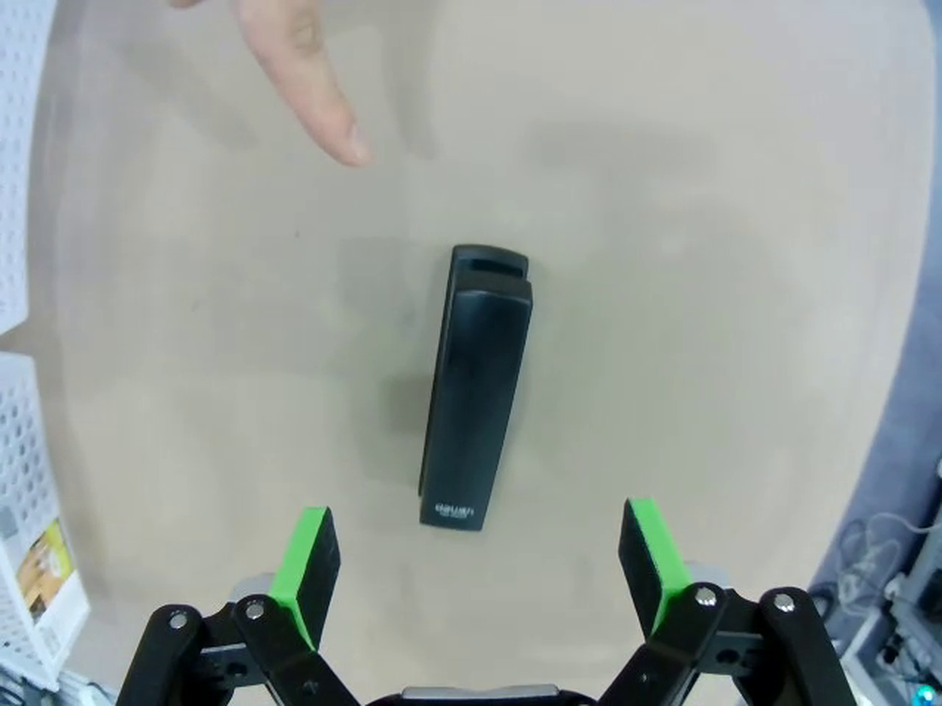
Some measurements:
The stapler at (476,390) — real length?
Approximately 12.0 centimetres.

Can you estimate how wide the stapler at (476,390) actually is?
Approximately 2.9 centimetres.

